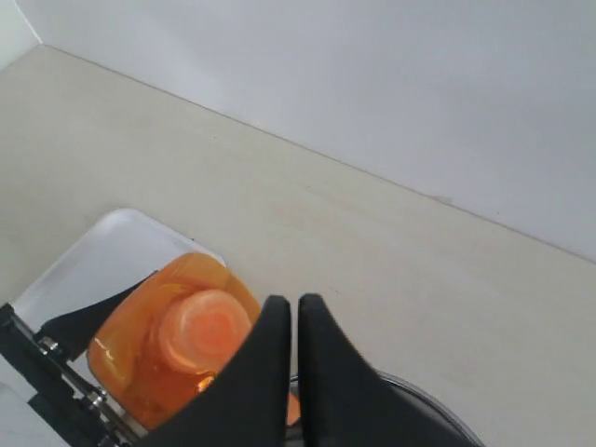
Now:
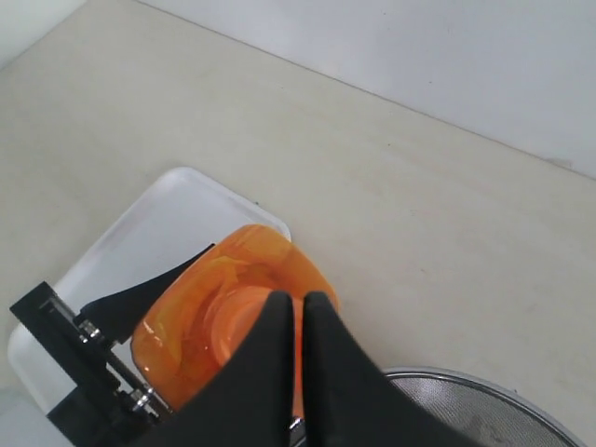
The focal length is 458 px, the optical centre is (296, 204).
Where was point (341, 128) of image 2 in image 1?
[269, 172]
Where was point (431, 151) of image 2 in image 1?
[344, 191]
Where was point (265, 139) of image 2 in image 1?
[202, 182]
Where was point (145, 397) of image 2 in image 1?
[100, 398]
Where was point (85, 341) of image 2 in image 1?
[45, 353]
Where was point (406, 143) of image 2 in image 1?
[324, 185]
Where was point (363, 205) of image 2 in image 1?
[289, 237]
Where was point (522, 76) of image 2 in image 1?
[409, 132]
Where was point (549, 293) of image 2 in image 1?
[436, 304]
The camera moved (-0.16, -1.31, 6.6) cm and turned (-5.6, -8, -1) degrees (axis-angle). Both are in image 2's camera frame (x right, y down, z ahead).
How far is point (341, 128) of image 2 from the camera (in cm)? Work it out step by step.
Match in image 1: (269, 172)
Lens distortion: small
Without the rotation = (269, 172) rotated by (5.6, 8, 1) degrees = (334, 126)
Disparity in x = 334 − 341 = -7 px, too small to triangulate
Estimated depth ≈ 49.7 cm
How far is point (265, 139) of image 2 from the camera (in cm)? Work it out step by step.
Match in image 1: (202, 182)
Lens distortion: small
Without the rotation = (202, 182) rotated by (5.6, 8, 1) degrees = (267, 136)
Disparity in y = 136 − 139 = -3 px, too small to triangulate
Estimated depth ≈ 51.8 cm
